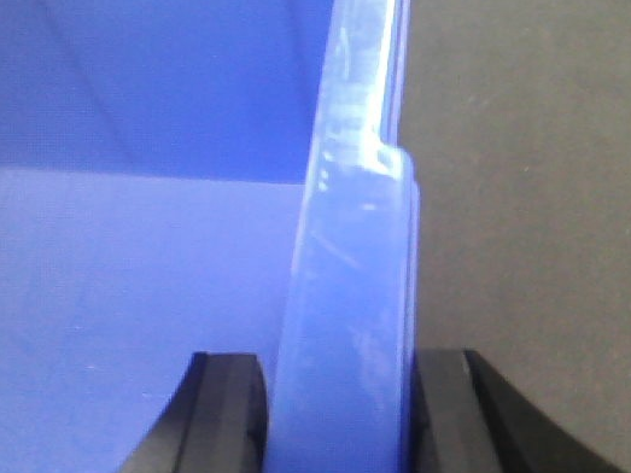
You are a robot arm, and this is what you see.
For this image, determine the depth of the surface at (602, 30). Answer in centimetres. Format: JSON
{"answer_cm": 68.2}
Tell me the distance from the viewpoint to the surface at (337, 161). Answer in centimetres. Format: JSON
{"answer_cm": 11.3}
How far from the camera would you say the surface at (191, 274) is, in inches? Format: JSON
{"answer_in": 11.9}
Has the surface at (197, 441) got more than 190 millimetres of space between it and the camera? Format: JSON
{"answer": false}
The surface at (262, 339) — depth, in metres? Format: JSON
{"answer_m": 0.298}
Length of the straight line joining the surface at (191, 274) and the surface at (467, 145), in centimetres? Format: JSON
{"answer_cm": 37.7}
